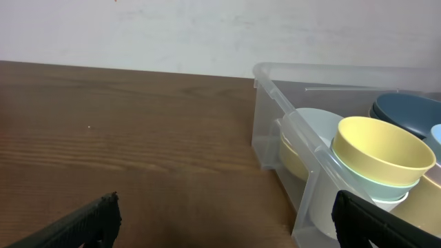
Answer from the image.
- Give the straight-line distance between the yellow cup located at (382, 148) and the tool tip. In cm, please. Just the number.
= 20
